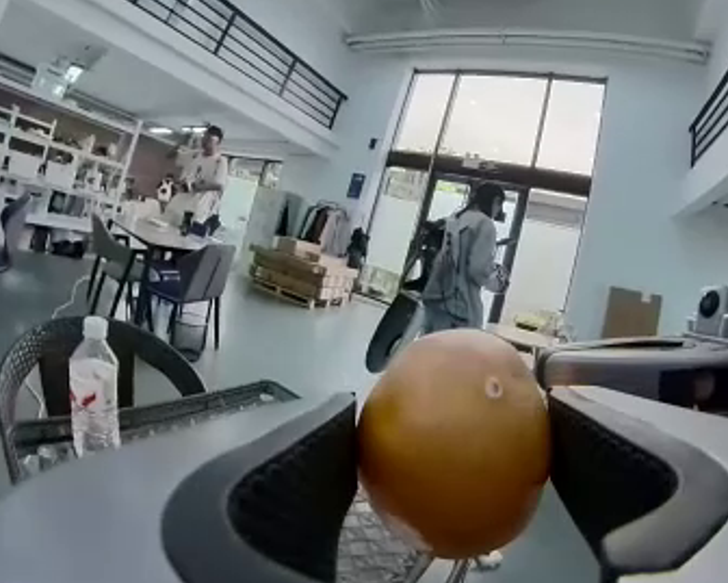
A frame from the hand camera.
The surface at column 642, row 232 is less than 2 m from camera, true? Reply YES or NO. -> NO.
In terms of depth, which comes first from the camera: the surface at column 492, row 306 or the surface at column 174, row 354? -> The surface at column 174, row 354.
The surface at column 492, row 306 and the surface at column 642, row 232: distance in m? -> Roughly 2.09 m.
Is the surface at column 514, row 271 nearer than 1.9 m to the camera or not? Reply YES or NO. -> NO.
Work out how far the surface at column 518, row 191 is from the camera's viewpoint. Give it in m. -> Roughly 3.83 m.
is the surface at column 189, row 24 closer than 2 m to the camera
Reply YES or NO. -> NO.
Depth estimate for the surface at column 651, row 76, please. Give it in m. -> Roughly 2.52 m.
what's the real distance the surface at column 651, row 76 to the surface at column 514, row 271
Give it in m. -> Roughly 3.25 m.
